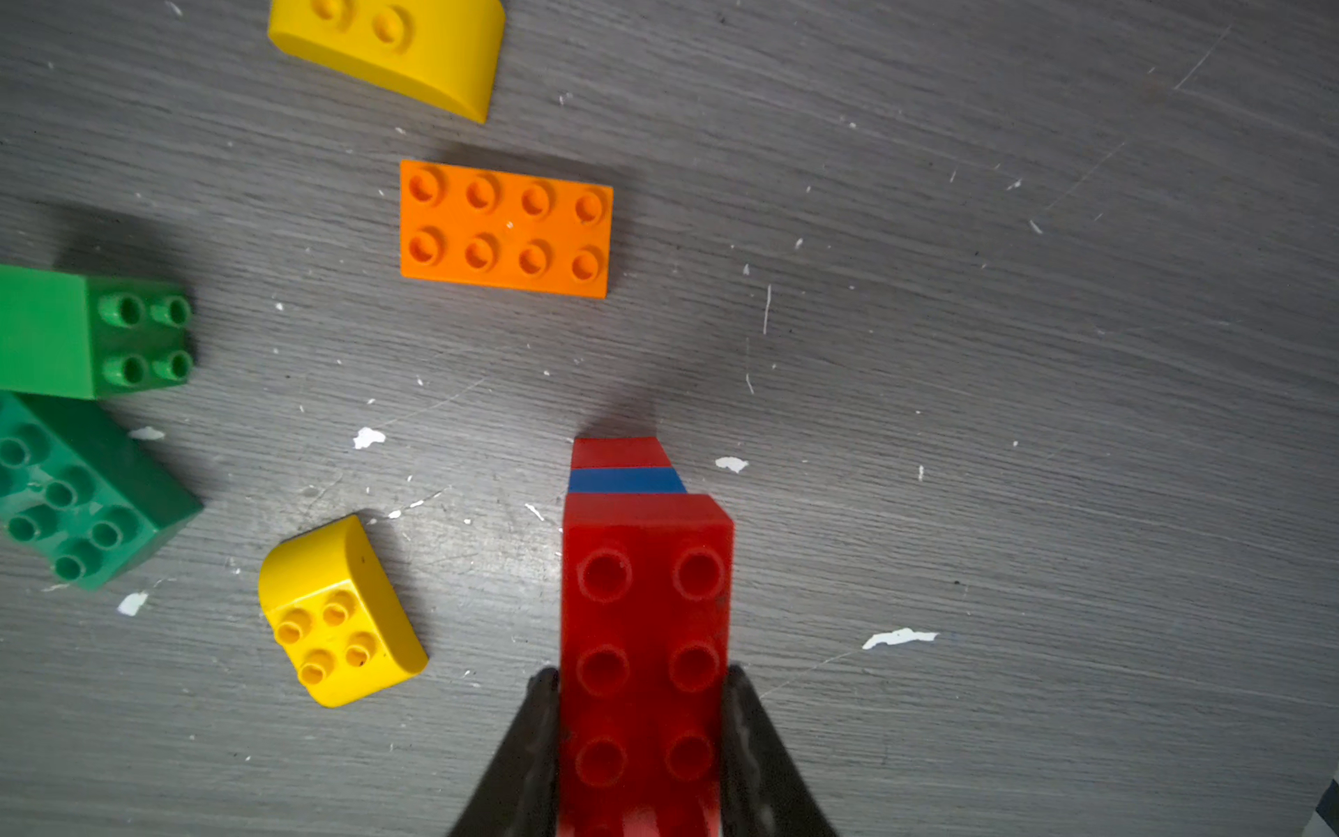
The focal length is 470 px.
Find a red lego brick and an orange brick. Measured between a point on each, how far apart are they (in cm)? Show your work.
Red lego brick: pixel (648, 547), depth: about 7.9 cm
Orange brick: pixel (490, 228), depth: about 13.8 cm
Gap in the image plane: about 8.6 cm
Depth gap = 13.8 - 7.9 = 5.9 cm
Distance = sqrt(gap in the image plane^2 + depth gap^2) = sqrt(8.6^2 + 5.9^2) = 10.4 cm
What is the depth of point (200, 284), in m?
0.153
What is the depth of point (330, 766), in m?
0.189
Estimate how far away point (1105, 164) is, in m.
0.170
